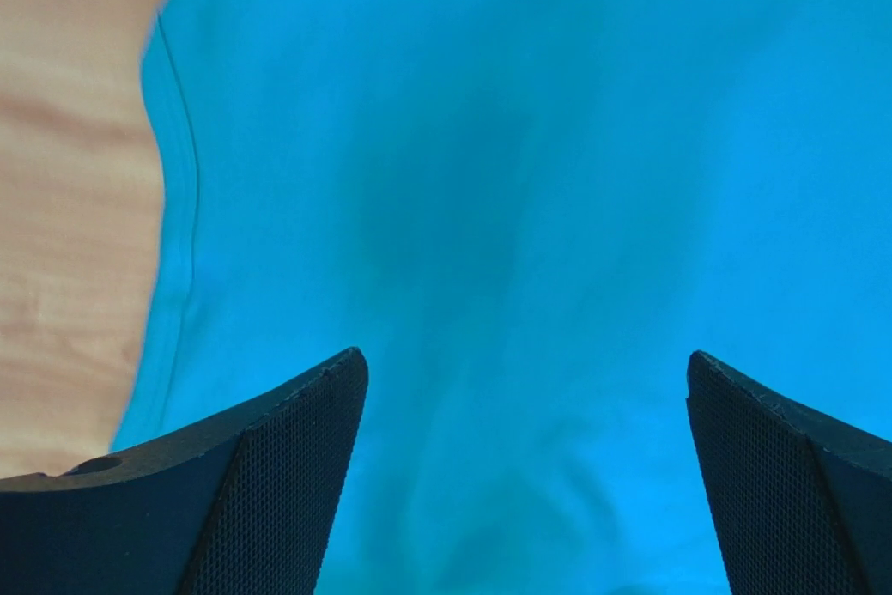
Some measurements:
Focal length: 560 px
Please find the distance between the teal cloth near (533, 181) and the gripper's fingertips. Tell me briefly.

Close to 4.6 inches.

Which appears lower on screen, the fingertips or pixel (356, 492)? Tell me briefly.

Pixel (356, 492) is lower in the image.

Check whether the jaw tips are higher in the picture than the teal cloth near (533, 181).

No.

